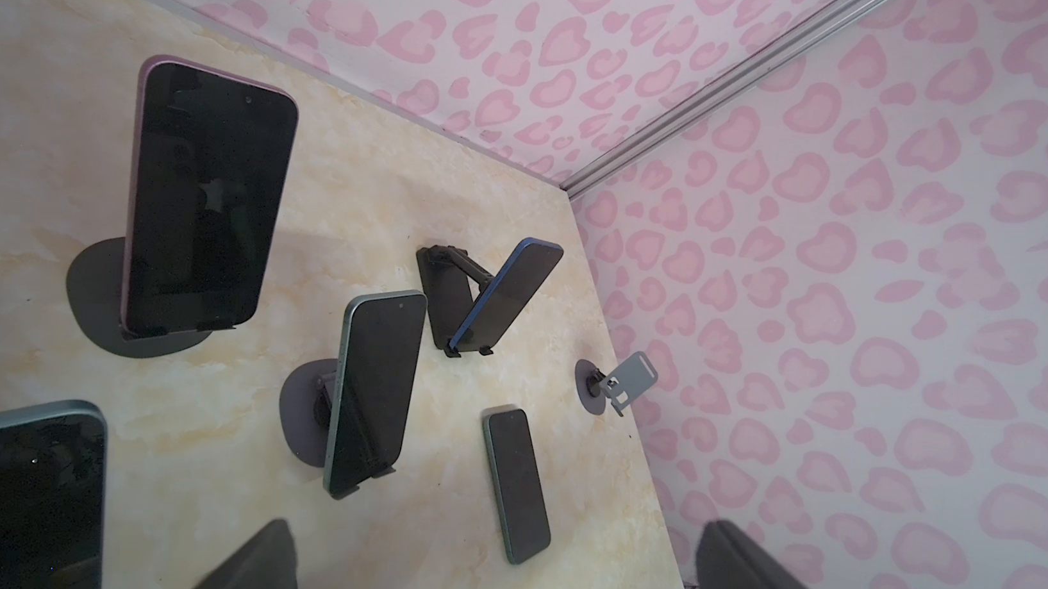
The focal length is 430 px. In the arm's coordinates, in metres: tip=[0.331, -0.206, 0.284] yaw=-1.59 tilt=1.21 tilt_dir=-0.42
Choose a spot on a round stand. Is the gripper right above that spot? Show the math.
Round stand: pixel (304, 415)
Going straight down, the gripper lands at: (153, 580)
Gap right in the image: about 0.064 m
Gap up in the image: about 0.107 m
Image right, in the arm's axes = (cos(yaw), sin(yaw)) = (cos(-1.59), sin(-1.59)) = (-0.019, -1.000)
Image up, in the arm's axes = (-sin(yaw), cos(yaw)) = (1.000, -0.019)
Move = gap right * image right + gap up * image up = 0.064 * (-0.019, -1.000) + 0.107 * (1.000, -0.019) = (0.106, -0.066) m
New position = tip + move = (0.331, -0.206) + (0.106, -0.066) = (0.437, -0.272) m
Length of the move = sqrt(0.106^2 + (-0.066)^2) = 0.125 m
Lined up (within 0.02 m)? 0.125 >= 0.02, so no
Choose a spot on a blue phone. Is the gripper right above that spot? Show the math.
Blue phone: pixel (535, 257)
Going straight down, the gripper lands at: (153, 580)
Gap right in the image: about 0.194 m
Gap up in the image: about 0.252 m
Image right, in the arm's axes = (cos(yaw), sin(yaw)) = (cos(-1.59), sin(-1.59)) = (-0.019, -1.000)
Image up, in the arm's axes = (-sin(yaw), cos(yaw)) = (1.000, -0.019)
Move = gap right * image right + gap up * image up = 0.194 * (-0.019, -1.000) + 0.252 * (1.000, -0.019) = (0.248, -0.199) m
New position = tip + move = (0.331, -0.206) + (0.248, -0.199) = (0.579, -0.405) m
Length of the move = sqrt(0.248^2 + (-0.199)^2) = 0.318 m
Lined up (within 0.02 m)? 0.318 >= 0.02, so no
